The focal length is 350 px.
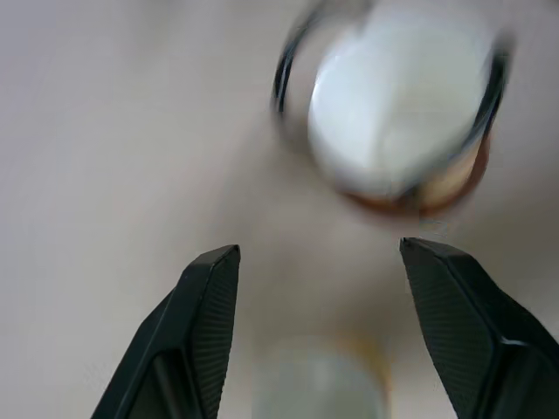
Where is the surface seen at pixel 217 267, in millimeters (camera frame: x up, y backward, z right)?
(-13, -80, -14)

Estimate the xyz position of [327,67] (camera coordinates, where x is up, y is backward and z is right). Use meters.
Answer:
(0.069, -0.165, 0.023)

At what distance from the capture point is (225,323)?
8.5 cm

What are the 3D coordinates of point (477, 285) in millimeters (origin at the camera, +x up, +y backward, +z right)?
(-15, -69, 40)

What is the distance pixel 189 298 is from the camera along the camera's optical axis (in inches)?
2.71

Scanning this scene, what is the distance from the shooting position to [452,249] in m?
0.081

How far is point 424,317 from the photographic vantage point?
0.296ft

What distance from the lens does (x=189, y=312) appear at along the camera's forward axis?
0.066 meters

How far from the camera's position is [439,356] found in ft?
0.266

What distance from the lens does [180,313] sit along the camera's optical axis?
0.216 ft

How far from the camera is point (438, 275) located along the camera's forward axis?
0.079 metres

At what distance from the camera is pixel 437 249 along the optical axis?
84mm
